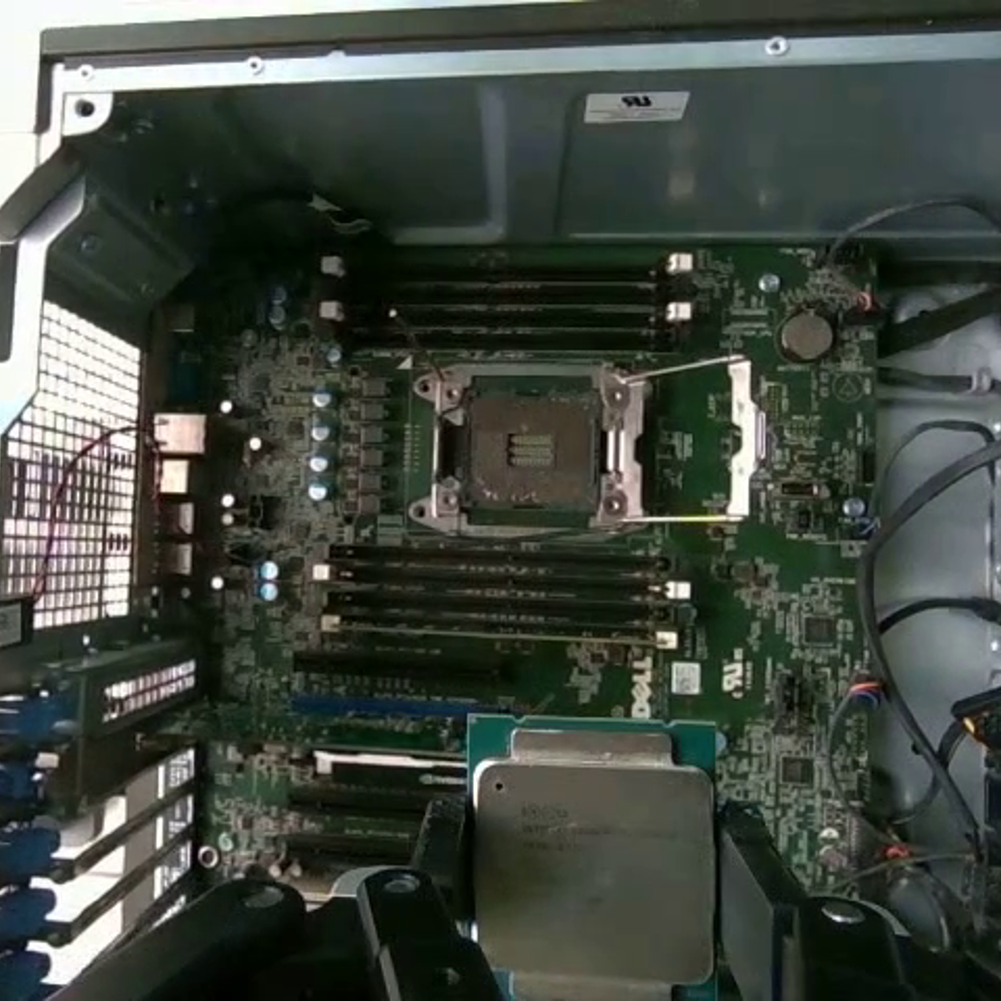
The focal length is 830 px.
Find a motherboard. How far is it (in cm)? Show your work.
Location: (536, 480)
Edge pixels: (165, 567), (853, 573)
Size in the image = √((853 - 165)² + (573 - 567)²) = 688 px
Real size ≈ 29.4 cm
Depth = focal length × real size / size in the image = 830 × 29.4 / 688 = 35.5 cm
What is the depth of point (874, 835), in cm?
33.0
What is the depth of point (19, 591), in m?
0.266
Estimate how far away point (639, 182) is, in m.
0.303
